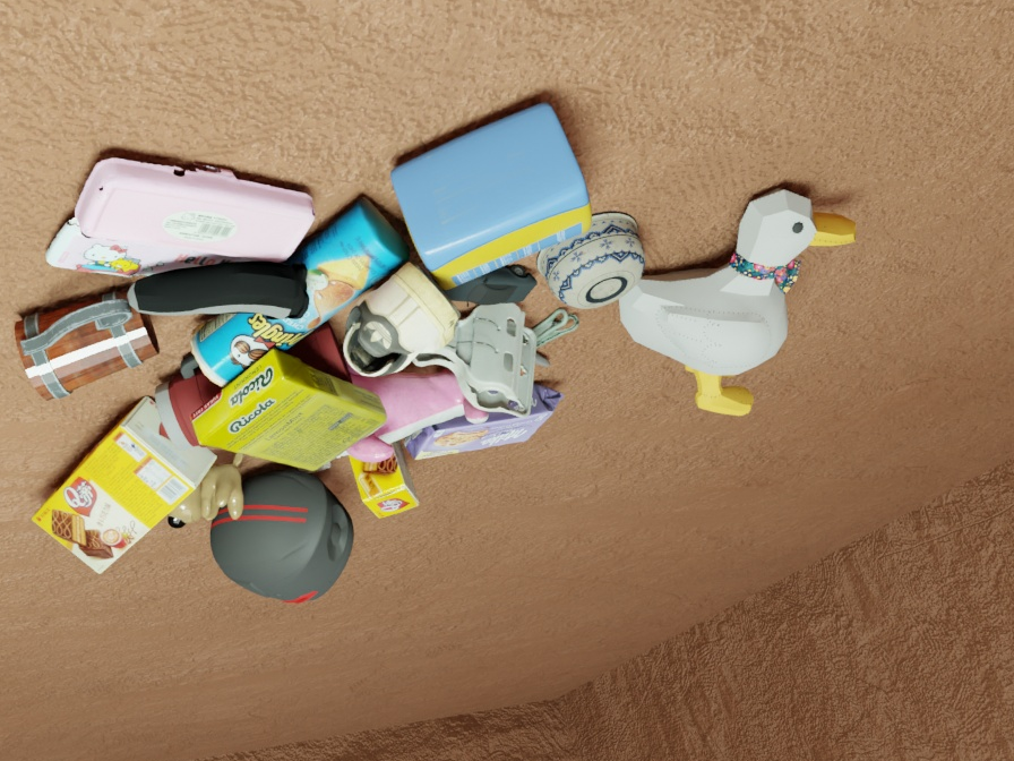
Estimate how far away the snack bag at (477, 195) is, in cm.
96.8
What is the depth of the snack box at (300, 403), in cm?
106.4
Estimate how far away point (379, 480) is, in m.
1.34
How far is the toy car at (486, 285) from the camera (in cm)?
111.4
